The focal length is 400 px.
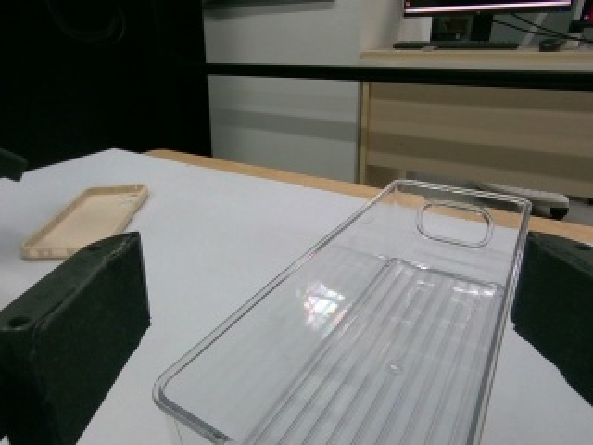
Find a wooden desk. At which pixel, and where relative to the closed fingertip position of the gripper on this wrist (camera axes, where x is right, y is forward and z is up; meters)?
[530,112], offset (0.717, 1.129, 0.347)

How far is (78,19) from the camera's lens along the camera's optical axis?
4.561 feet

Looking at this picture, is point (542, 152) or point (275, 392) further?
point (542, 152)

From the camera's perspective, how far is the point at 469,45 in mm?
1458

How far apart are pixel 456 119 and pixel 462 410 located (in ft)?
4.366

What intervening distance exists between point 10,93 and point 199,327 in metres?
1.390

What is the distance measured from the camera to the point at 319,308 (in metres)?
0.256

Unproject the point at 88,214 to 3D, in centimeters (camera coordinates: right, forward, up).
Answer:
(-23.7, 45.5, 0.9)

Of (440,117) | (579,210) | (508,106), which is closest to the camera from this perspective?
(508,106)

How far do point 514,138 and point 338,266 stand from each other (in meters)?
1.264

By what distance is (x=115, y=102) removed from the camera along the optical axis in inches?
61.54

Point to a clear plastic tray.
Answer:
(365,342)

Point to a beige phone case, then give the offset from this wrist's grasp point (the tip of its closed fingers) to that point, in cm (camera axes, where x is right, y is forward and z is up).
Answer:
(86,219), offset (-23.9, 32.8, 0.9)

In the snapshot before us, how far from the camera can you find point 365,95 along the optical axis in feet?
4.952

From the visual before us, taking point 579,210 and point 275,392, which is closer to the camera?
point 275,392

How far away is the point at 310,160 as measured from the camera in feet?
5.654

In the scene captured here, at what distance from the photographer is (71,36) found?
1.383 m

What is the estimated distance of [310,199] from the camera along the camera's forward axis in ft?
1.593

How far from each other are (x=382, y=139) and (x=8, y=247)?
135.9 centimetres

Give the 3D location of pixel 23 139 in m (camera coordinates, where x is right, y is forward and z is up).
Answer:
(-0.909, 1.324, 0.275)
